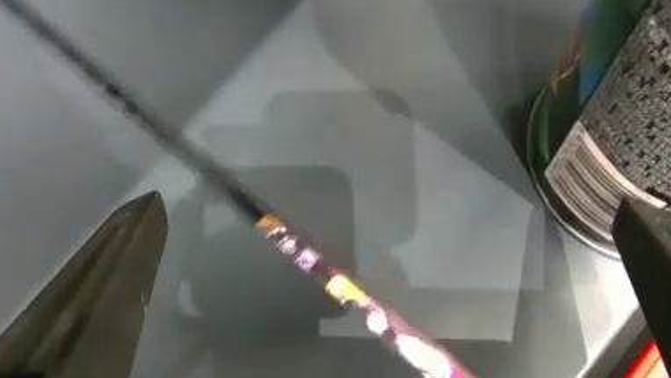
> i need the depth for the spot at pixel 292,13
19.6 centimeters.
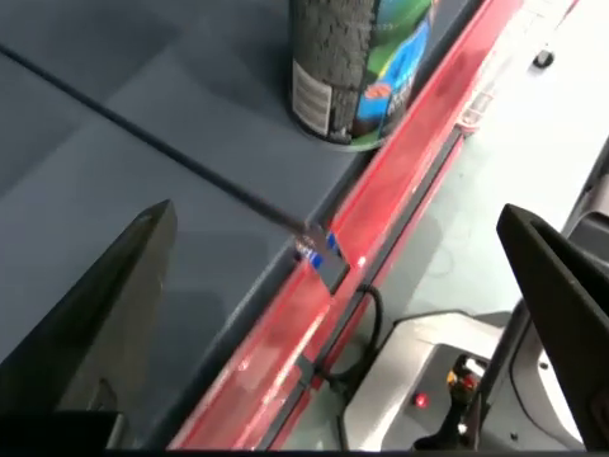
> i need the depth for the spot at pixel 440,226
118.0 centimeters.
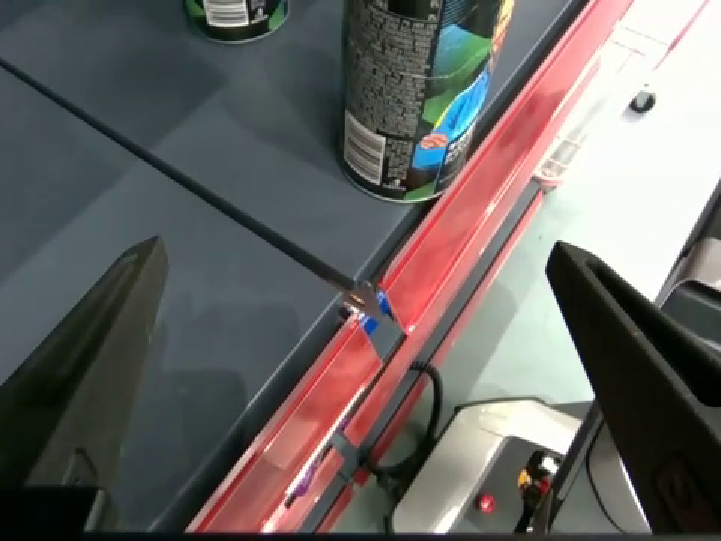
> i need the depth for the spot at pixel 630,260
130.4 centimeters.
